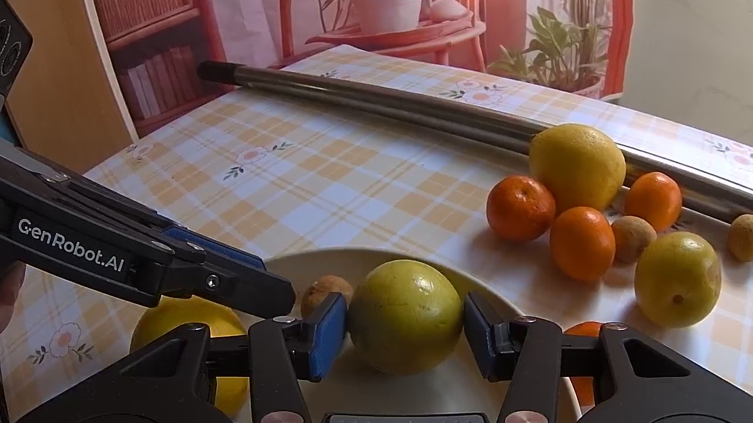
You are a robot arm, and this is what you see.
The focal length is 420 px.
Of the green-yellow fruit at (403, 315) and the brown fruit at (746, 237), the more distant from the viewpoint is the brown fruit.
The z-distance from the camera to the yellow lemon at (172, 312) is 14.0 cm.
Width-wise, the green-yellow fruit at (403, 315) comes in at 3.7 cm.
